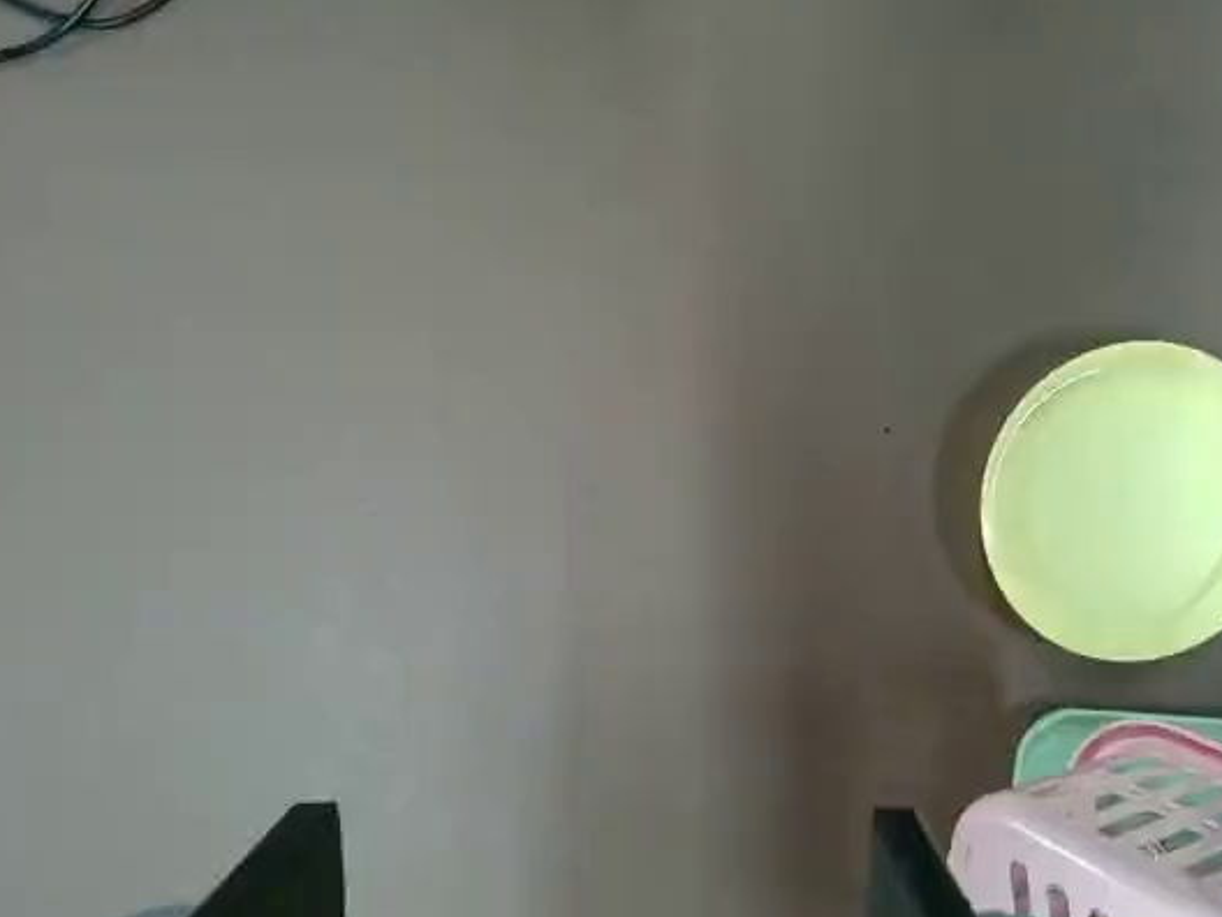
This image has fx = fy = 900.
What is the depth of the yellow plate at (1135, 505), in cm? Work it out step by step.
True size ≈ 18.4 cm
Opposite edges: (1137, 343), (1137, 658)
Size in pixels = 658 - 343 = 315 px
Distance from the camera = focal length * true size / size in pixels = 900 * 18.4 / 315 = 52.6 cm
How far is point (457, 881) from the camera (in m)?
0.542
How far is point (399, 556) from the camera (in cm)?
52.0
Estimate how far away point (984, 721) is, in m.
0.543
